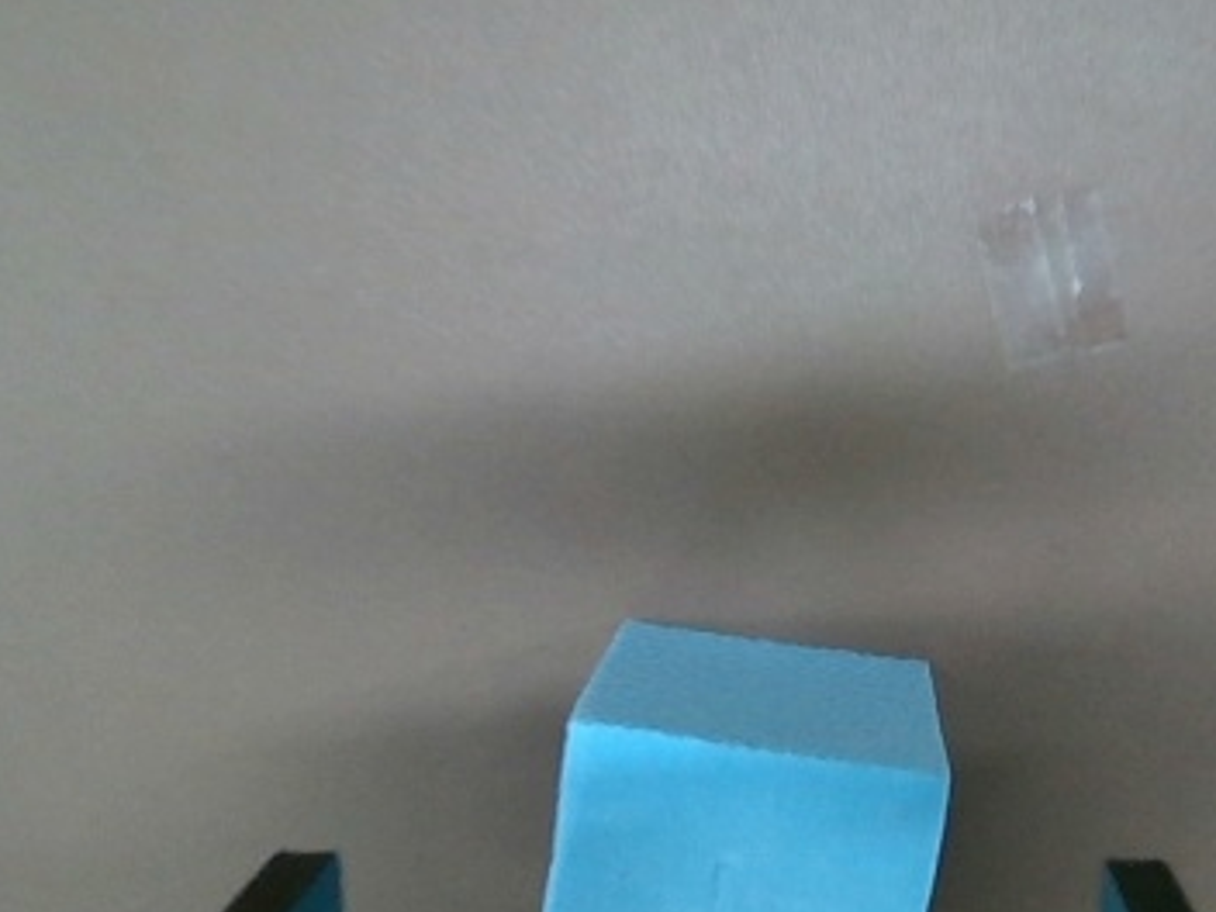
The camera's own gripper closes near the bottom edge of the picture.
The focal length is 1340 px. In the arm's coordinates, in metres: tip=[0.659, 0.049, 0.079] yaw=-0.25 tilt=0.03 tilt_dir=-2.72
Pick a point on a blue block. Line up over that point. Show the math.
Blue block: at (730, 896)
Where the gripper would land: (749, 757)
Error right in the picture ≈ -0.004 m
Error up in the picture ≈ -0.022 m
Picture right, in the arm's axes = (cos(yaw), sin(yaw)) = (cos(-0.25), sin(-0.25)) = (0.969, -0.247)
Picture up, in the arm's axes = (-sin(yaw), cos(yaw)) = (0.247, 0.969)
Move = error right * picture right + error up * picture up = -0.004 * (0.969, -0.247) + (-0.022) * (0.247, 0.969) = (-0.009, -0.020) m
Target = tip + move = (0.659, 0.049) + (-0.009, -0.020) = (0.650, 0.029) m
Length of the move = sqrt((-0.009)^2 + (-0.020)^2) = 0.022 m
Already lined up (within 0.02 m)? 0.022 >= 0.02, so no
